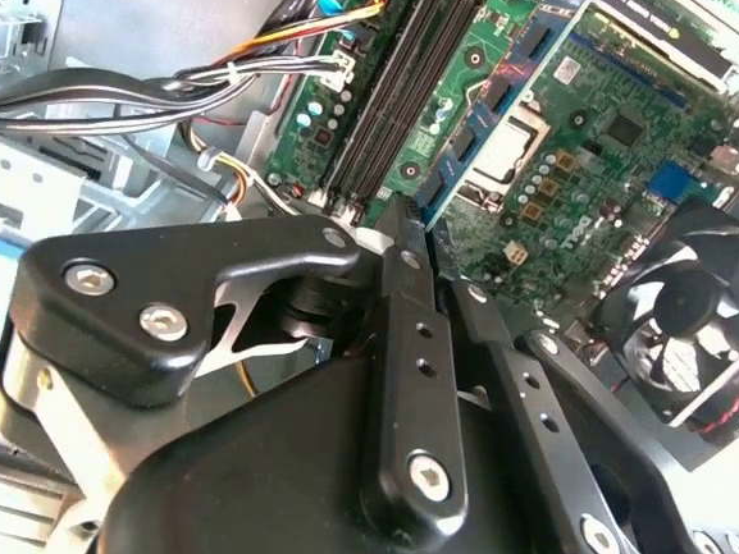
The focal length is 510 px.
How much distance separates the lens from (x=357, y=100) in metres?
0.289

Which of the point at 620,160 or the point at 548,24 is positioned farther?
the point at 620,160

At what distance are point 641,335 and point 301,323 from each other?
23.3 cm

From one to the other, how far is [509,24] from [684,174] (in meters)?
0.143

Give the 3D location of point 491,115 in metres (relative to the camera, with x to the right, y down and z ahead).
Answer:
(0.037, -0.049, 0.153)

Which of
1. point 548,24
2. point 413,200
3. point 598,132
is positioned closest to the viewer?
point 548,24

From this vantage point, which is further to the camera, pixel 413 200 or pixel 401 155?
pixel 401 155

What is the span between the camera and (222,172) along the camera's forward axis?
29.8 centimetres

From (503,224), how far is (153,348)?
29.4cm

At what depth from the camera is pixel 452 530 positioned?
0.063 m

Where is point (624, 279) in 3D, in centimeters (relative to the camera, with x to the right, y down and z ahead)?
(15.1, 0.1, 29.9)

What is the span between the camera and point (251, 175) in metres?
0.301

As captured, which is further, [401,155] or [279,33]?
[401,155]

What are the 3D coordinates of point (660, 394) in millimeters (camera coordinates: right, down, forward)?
(143, 58, 248)

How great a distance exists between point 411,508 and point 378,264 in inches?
2.79

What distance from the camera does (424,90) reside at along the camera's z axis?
28.7 cm

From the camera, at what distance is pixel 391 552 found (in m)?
0.062

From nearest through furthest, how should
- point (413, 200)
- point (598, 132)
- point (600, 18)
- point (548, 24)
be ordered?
1. point (548, 24)
2. point (413, 200)
3. point (600, 18)
4. point (598, 132)

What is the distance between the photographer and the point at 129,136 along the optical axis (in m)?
0.236

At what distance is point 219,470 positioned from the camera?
0.062 metres

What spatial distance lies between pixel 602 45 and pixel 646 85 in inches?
2.29

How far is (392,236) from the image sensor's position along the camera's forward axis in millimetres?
144

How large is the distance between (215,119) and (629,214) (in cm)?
27.3
